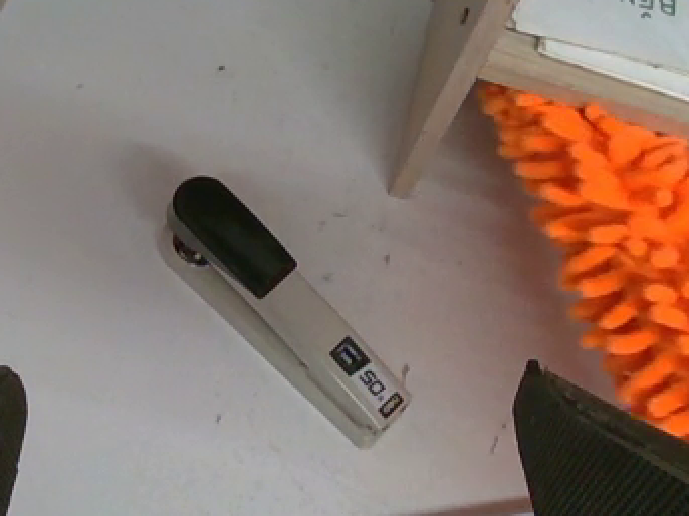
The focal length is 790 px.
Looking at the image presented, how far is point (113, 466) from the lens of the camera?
358 mm

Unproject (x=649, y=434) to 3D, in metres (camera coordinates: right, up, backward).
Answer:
(0.042, -0.024, -0.111)

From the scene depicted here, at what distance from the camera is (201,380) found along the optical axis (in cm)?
38.3

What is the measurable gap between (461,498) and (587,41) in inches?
8.49

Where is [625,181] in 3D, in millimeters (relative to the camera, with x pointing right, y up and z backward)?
(118, 32, -346)

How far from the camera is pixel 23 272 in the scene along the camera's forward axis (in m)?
0.386

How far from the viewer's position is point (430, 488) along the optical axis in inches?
15.10

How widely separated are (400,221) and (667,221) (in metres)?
0.146

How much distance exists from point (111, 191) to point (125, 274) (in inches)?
1.88

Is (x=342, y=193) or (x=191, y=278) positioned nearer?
(x=191, y=278)

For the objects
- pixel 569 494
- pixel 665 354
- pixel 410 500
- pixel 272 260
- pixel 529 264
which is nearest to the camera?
pixel 569 494

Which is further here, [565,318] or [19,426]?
[565,318]

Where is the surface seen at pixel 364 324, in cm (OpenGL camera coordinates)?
(1.0, -3.5, -41.1)

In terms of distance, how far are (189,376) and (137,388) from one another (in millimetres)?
26

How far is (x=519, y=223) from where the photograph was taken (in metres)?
0.452

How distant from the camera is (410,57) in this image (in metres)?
0.483

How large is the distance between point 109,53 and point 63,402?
20.3cm

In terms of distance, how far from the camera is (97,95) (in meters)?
0.434

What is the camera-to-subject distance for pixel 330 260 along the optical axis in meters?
0.422

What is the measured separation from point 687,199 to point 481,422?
14.4 cm

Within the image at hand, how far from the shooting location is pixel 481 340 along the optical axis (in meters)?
0.420

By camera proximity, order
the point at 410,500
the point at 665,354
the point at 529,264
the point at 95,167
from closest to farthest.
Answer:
the point at 665,354, the point at 410,500, the point at 95,167, the point at 529,264

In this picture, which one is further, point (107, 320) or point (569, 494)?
point (107, 320)
